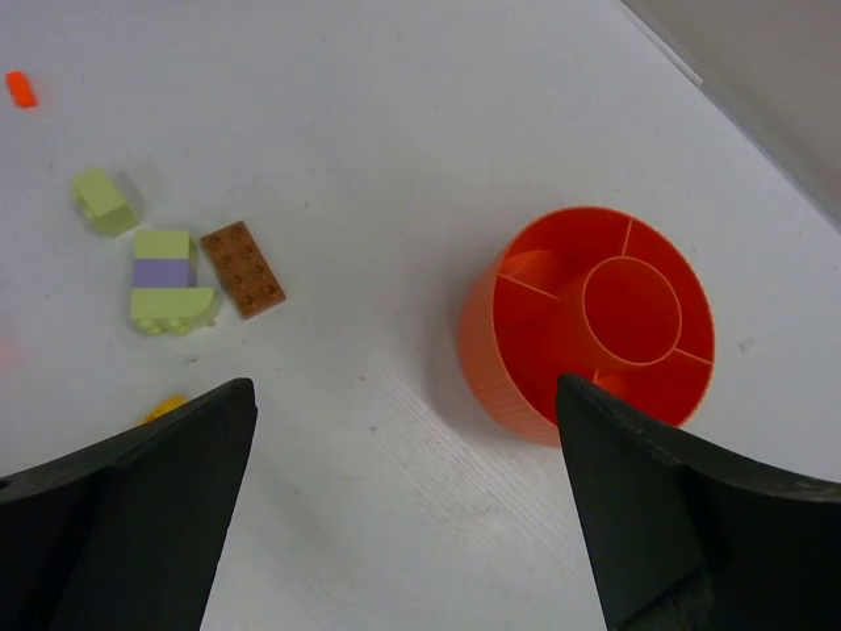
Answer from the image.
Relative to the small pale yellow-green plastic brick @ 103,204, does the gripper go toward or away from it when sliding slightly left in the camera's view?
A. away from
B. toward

B

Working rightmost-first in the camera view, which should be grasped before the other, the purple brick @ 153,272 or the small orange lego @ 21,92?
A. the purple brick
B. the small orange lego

A

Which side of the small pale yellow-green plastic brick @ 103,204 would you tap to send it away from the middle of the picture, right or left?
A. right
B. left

A

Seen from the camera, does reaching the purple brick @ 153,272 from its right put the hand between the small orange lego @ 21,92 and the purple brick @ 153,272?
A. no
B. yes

A

